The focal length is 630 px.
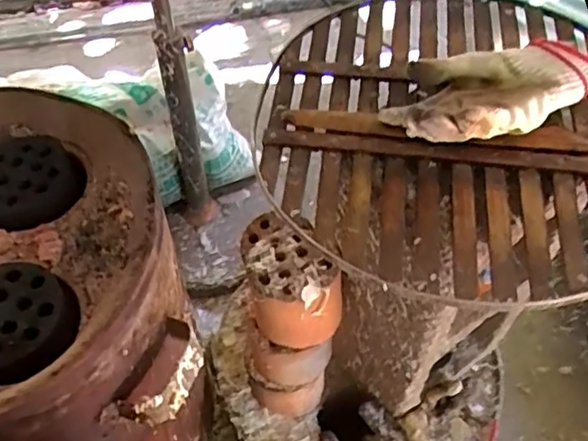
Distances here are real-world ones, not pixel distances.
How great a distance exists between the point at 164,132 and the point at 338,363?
795mm

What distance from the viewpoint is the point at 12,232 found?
59.2 centimetres

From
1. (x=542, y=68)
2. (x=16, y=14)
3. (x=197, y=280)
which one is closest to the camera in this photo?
(x=542, y=68)

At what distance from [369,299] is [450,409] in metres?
0.236

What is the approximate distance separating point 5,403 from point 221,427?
34.38 inches

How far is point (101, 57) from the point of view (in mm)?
2207

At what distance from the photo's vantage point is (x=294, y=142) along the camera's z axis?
1.879 ft

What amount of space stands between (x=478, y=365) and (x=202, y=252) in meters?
0.804

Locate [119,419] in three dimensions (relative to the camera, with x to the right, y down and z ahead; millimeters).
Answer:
(-164, 187, 588)

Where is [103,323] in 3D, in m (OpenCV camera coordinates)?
(-0.151, 0.082, 0.495)

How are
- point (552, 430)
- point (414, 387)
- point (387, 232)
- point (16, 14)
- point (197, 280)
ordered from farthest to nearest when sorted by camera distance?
point (16, 14)
point (197, 280)
point (552, 430)
point (414, 387)
point (387, 232)

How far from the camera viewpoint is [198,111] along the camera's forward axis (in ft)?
4.780

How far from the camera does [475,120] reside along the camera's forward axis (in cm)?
52.6

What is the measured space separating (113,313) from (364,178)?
0.236 m

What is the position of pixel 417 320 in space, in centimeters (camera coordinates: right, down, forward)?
(11.6, 9.5, 60.1)

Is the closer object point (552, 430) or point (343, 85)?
point (343, 85)

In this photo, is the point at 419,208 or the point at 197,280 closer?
the point at 419,208

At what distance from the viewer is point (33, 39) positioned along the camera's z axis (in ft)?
7.420

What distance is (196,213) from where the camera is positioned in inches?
59.21

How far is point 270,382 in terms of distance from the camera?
2.492ft

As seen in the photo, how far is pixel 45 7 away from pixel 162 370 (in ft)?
7.414

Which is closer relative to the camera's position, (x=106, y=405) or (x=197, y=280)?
(x=106, y=405)

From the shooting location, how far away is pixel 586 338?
1393 millimetres
